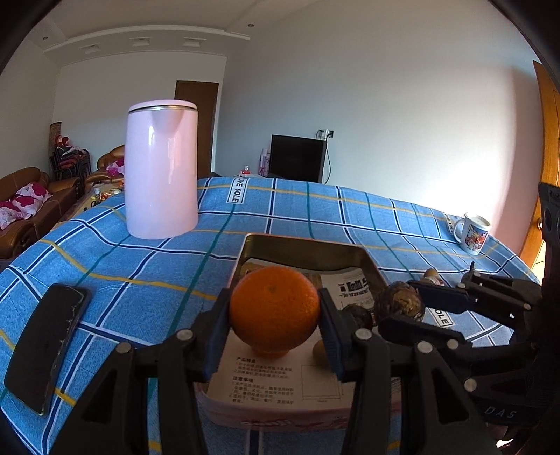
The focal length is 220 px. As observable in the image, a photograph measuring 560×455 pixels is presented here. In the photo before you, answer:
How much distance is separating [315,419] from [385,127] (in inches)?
64.49

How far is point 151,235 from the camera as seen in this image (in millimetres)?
298

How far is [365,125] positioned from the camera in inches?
53.26

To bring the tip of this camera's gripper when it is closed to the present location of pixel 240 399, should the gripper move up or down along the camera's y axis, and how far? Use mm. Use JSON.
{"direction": "down", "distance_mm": 75}

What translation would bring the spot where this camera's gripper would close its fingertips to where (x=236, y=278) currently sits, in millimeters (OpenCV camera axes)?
(-34, 1, 61)

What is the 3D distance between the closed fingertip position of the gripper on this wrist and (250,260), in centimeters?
13.8

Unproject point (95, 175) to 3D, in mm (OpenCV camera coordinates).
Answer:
(-2663, -952, 2262)

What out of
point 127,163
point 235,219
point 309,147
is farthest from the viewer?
point 309,147

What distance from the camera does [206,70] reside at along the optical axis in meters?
3.11

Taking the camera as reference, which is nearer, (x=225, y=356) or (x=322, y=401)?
(x=322, y=401)

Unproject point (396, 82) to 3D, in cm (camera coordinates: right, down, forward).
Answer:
(86.1, -110.1, 101.1)

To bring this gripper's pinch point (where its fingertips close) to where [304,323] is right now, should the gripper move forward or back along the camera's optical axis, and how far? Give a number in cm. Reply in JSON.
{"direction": "back", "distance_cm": 3.8}

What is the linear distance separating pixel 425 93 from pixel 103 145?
446.9cm

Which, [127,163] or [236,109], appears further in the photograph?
[236,109]

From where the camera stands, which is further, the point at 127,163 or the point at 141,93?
the point at 141,93

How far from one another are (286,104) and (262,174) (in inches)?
35.01

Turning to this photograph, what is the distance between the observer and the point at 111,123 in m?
2.57

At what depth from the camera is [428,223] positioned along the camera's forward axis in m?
0.47

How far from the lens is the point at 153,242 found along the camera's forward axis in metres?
0.29

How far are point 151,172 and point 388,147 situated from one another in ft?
4.90

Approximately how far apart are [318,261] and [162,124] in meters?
0.28

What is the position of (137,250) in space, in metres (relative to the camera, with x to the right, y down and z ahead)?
(-0.196, 0.016, 0.261)

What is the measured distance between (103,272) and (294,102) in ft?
7.66

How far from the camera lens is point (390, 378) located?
0.05 metres

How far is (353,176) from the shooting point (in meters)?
1.56

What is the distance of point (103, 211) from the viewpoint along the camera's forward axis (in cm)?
29.8

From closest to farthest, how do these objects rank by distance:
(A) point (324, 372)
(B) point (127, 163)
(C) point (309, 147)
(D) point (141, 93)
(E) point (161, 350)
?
(E) point (161, 350) → (A) point (324, 372) → (B) point (127, 163) → (C) point (309, 147) → (D) point (141, 93)
